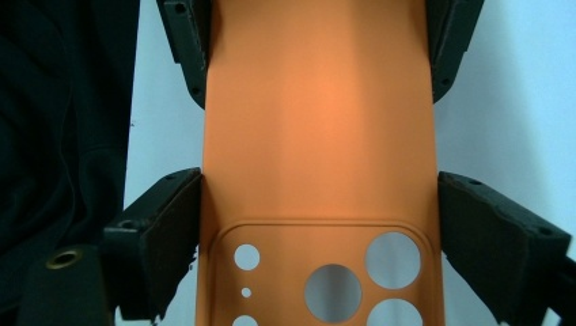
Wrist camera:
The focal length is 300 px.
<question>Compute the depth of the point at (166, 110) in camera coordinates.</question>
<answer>Around 16.9 centimeters</answer>
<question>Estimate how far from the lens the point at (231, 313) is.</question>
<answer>Around 7.9 centimeters</answer>
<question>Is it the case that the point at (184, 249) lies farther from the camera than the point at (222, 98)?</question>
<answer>No</answer>
